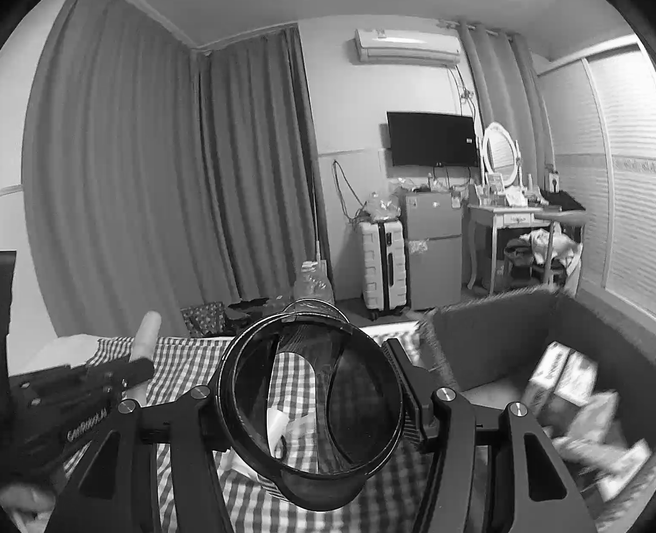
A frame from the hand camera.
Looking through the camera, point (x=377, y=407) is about 0.1 metres away.
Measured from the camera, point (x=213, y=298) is 1.9 metres away.
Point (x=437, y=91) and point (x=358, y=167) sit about 1.0 metres from each other.
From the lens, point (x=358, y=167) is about 1.8 metres away.
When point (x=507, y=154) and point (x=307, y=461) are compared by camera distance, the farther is point (x=507, y=154).
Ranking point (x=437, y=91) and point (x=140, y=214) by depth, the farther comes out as point (x=437, y=91).
